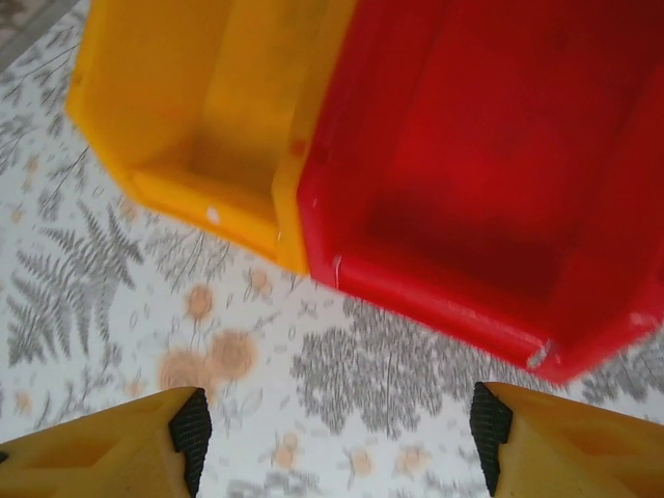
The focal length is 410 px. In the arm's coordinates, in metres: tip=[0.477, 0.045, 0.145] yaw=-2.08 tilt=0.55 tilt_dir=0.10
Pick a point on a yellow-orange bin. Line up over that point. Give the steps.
Yellow-orange bin: pixel (187, 93)
Going straight down, the gripper lands at: (407, 326)
Error right in the image ≈ -0.123 m
Error up in the image ≈ 0.126 m
Image right, in the arm's axes = (cos(yaw), sin(yaw)) = (cos(-2.08), sin(-2.08)) = (-0.487, -0.873)
Image up, in the arm's axes = (-sin(yaw), cos(yaw)) = (0.873, -0.487)
Move = error right · image right + error up · image up = -0.123 · (-0.487, -0.873) + 0.126 · (0.873, -0.487) = (0.170, 0.046) m
Target = tip + move = (0.477, 0.045) + (0.170, 0.046) = (0.647, 0.091) m
Distance to move = √(0.170² + 0.046²) = 0.176 m
Lined up already (within 0.02 m)? 0.176 ≥ 0.02, so no
